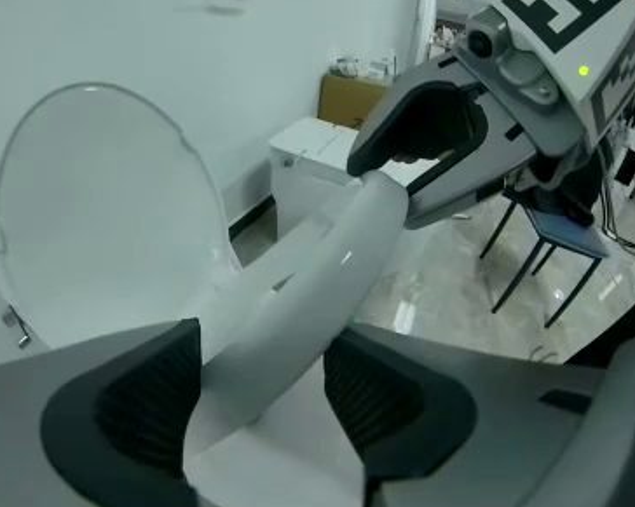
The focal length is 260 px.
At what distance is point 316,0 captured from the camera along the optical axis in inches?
35.08

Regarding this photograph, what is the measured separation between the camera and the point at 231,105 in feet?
2.547

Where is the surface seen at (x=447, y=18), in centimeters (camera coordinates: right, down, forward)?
(287.9, -441.0, 385.7)

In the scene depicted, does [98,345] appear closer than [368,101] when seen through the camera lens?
Yes

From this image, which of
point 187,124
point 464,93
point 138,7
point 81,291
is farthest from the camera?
point 187,124

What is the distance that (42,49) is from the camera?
22.2 centimetres

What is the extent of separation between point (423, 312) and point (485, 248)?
0.551 metres

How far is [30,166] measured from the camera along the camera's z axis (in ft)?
0.555

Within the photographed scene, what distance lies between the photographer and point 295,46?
36.55 inches

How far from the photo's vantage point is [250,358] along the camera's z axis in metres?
0.095

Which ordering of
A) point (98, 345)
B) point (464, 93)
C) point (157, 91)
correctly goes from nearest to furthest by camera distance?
point (98, 345) → point (464, 93) → point (157, 91)

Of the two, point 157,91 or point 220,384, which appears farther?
point 157,91

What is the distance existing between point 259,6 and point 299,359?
3.411 ft

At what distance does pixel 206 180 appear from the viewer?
1.359 ft

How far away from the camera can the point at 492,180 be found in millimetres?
129

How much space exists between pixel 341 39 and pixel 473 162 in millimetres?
1666

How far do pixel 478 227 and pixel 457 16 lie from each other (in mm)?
5143

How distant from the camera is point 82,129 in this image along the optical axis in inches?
8.20

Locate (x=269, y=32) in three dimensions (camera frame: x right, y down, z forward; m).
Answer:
(-0.145, -0.813, 0.749)

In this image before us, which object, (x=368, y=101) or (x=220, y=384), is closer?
(x=220, y=384)

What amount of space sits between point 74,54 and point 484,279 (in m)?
1.714

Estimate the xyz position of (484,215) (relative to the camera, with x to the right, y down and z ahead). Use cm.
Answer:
(111.3, -21.0, 167.6)

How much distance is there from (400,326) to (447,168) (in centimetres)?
98.2
